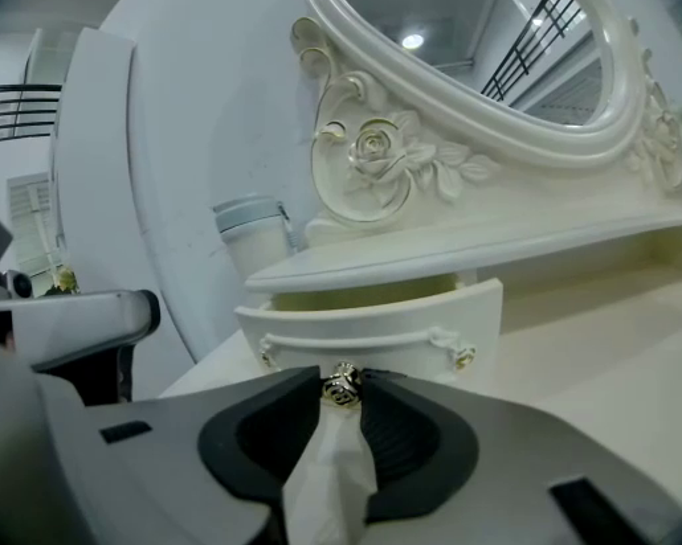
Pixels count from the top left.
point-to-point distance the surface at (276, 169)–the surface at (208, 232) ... 22.3 centimeters.
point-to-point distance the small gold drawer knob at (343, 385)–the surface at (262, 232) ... 20.3 centimeters.
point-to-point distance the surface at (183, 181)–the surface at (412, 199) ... 50.4 centimeters.
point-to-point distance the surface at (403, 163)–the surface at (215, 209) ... 23.7 centimeters.
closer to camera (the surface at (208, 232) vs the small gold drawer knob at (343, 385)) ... The small gold drawer knob at (343, 385).
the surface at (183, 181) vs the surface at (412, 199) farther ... The surface at (183, 181).
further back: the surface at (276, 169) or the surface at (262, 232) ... The surface at (276, 169).
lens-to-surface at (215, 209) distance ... 22.8 centimeters.
